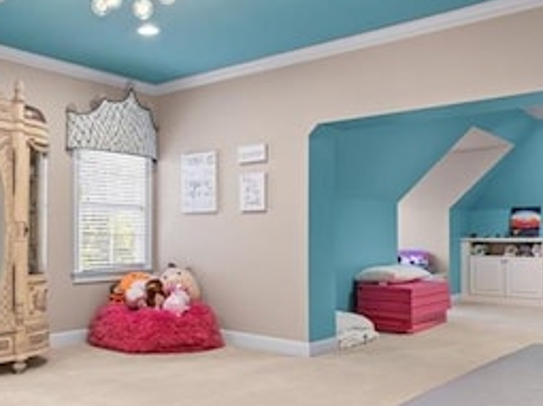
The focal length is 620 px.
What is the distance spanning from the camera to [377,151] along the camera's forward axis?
693 centimetres

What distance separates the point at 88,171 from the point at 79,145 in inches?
11.3

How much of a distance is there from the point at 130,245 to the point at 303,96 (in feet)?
7.06

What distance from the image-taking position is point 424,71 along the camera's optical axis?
15.8ft

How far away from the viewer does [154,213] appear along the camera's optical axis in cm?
626

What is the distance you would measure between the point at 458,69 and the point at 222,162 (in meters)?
2.14

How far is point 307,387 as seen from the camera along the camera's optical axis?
4.17m

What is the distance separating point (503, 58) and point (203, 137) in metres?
2.60

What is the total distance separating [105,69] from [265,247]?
2192 mm

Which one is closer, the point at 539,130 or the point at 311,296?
the point at 311,296

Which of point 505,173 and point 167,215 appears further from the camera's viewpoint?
point 505,173

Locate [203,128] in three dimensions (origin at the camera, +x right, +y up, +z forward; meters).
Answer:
(-0.68, 0.71, 6.00)

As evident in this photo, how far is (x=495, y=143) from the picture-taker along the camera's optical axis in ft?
29.2

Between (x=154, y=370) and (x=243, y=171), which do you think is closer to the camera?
(x=154, y=370)

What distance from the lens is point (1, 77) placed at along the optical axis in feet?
15.9

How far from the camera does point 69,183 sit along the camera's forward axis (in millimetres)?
5364

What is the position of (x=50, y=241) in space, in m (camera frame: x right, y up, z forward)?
(-1.95, -0.33, 5.17)

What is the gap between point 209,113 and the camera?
598cm

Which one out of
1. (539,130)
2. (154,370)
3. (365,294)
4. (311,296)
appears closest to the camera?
(154,370)

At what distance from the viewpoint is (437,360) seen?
17.7ft

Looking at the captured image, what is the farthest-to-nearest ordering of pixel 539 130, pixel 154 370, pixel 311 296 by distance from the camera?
pixel 539 130 → pixel 311 296 → pixel 154 370

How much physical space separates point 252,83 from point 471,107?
6.14 feet

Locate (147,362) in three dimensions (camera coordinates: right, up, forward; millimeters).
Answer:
(-967, -1248, 4674)
